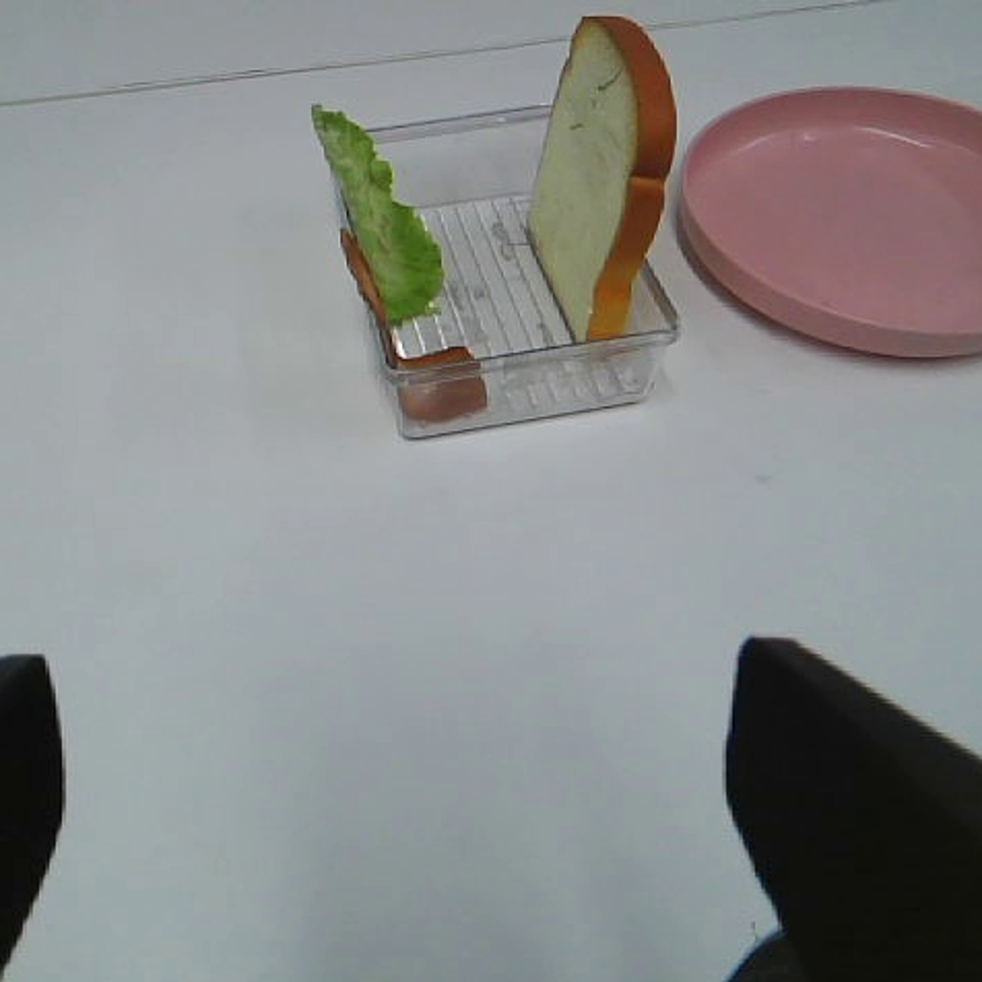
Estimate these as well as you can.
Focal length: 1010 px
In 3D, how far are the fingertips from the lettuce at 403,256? 364 millimeters
